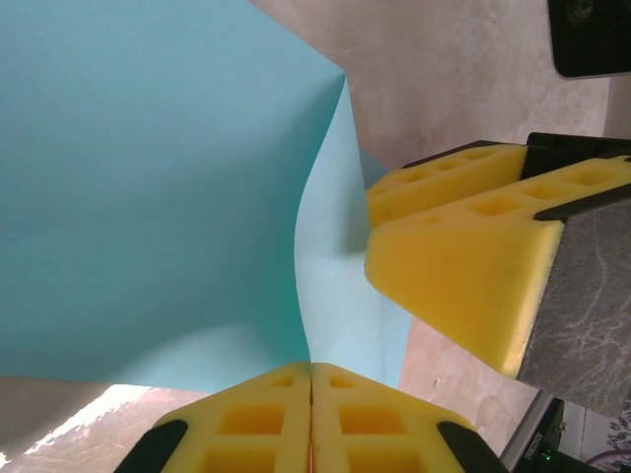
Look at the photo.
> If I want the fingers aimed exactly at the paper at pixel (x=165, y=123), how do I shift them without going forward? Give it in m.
0.04 metres left, 0.06 metres up.
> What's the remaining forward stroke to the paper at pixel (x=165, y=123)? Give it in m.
Around 0.03 metres.
